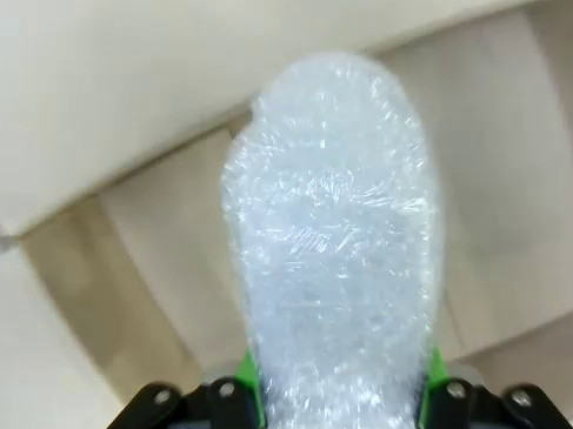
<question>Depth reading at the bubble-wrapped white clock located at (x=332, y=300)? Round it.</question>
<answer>11cm</answer>
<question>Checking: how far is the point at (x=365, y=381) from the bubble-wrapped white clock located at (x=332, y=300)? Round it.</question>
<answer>3cm</answer>
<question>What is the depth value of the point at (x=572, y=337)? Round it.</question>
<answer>27cm</answer>
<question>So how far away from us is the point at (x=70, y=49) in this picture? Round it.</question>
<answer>17cm</answer>
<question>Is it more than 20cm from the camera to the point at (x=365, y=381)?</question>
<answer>No</answer>
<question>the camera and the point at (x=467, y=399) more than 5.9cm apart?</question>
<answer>Yes</answer>
